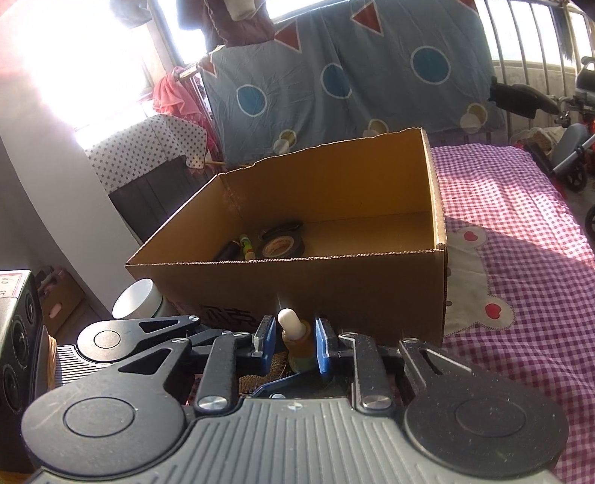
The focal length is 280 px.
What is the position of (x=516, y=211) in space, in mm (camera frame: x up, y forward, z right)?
(41, 266, 268)

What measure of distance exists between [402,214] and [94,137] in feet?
5.755

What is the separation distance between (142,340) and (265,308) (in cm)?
9.5

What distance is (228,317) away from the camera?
239 millimetres

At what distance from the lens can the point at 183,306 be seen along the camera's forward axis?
262 millimetres

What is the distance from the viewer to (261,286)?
188 mm

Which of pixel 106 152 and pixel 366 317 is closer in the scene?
pixel 366 317

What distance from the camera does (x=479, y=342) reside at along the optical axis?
170 mm

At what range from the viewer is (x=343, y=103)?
4.420 ft

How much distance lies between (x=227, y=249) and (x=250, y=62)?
1423 millimetres

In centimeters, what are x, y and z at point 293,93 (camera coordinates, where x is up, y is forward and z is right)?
(82.1, 140.4, -2.0)

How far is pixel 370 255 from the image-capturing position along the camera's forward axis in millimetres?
139

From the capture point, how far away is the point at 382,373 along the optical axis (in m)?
0.068

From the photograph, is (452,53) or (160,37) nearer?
(452,53)

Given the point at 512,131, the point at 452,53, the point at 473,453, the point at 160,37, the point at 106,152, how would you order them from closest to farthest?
the point at 473,453 < the point at 106,152 < the point at 452,53 < the point at 512,131 < the point at 160,37

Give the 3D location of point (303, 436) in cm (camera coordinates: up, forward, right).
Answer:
(-3.8, 4.6, 0.1)

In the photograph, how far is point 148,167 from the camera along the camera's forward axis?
3.413 ft

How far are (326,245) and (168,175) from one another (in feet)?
3.498

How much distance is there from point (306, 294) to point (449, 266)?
0.160m

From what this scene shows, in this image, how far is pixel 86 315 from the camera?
819 mm

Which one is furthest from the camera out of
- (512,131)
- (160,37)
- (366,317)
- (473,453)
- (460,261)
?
(160,37)

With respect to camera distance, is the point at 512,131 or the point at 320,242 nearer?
the point at 320,242

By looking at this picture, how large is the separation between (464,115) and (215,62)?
143.1 centimetres
